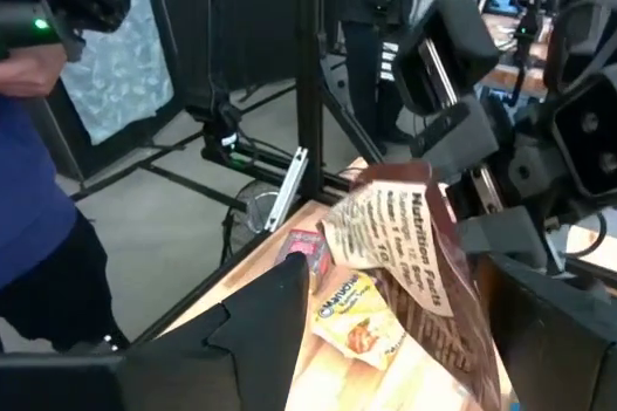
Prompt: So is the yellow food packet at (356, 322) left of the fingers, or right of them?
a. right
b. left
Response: b. left

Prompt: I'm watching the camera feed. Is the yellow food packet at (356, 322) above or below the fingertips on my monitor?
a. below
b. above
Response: a. below

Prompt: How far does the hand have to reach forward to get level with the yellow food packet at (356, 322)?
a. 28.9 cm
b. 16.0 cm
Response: a. 28.9 cm

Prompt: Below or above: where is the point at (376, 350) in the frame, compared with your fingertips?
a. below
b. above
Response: a. below

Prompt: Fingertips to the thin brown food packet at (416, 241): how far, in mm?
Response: 13 mm

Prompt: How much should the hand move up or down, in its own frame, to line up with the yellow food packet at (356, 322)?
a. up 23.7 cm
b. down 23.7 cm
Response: b. down 23.7 cm

